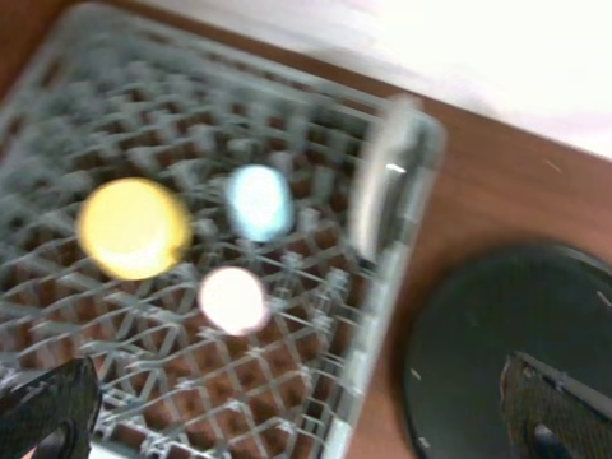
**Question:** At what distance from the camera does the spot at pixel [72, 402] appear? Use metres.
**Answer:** 0.084 metres

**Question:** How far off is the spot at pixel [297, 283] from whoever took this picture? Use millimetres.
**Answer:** 514 millimetres

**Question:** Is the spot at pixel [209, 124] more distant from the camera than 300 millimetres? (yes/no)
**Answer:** yes

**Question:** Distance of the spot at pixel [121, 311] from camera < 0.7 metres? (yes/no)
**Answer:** yes

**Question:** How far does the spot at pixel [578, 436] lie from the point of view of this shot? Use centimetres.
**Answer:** 7.1 centimetres

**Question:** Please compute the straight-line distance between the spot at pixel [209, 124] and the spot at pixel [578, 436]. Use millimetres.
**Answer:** 567 millimetres

